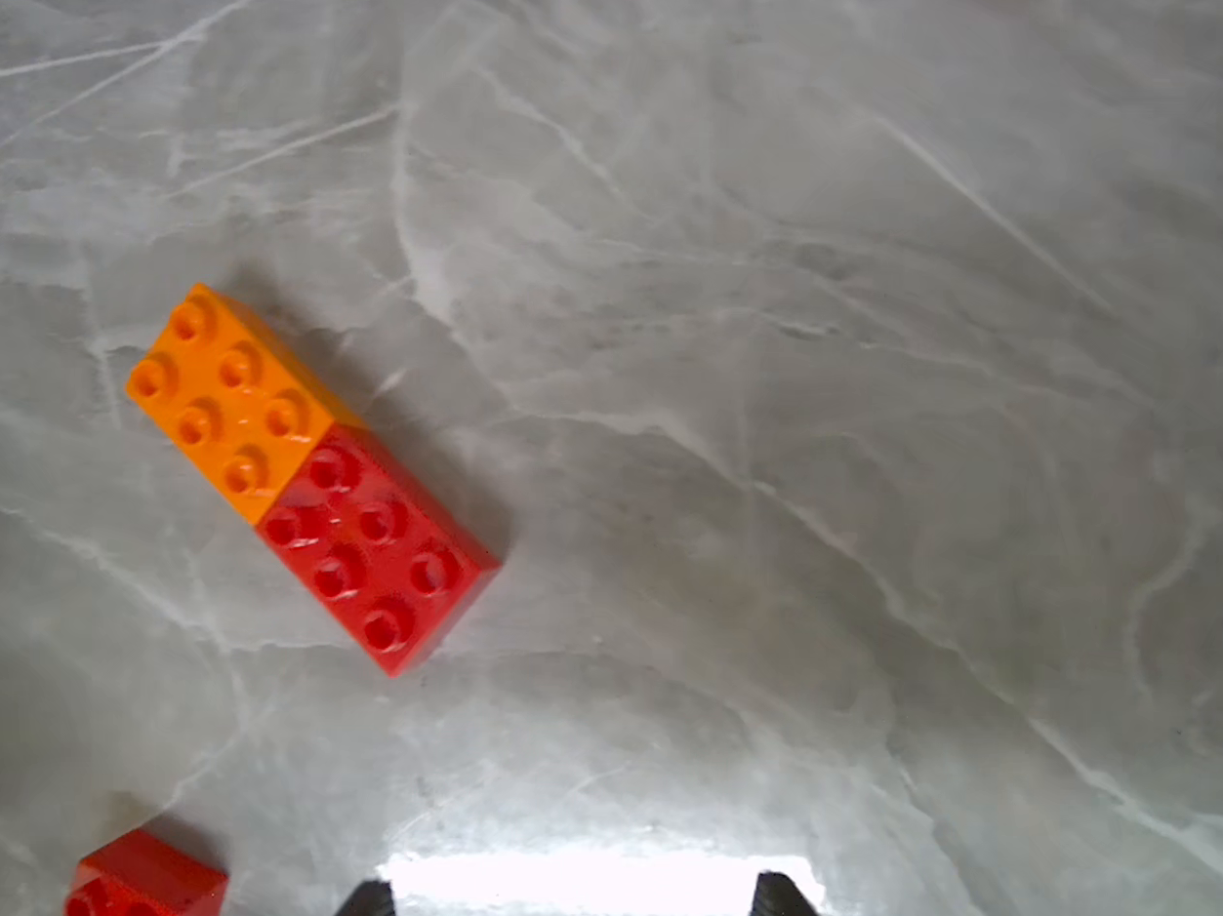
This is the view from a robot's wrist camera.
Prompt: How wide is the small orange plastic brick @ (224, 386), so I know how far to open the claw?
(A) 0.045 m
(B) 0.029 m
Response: (A)

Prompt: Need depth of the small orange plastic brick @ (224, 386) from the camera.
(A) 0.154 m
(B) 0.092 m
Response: (A)

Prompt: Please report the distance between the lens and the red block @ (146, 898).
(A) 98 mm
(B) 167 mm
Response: (B)

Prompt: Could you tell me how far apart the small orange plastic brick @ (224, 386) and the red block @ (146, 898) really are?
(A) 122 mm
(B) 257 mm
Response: (A)

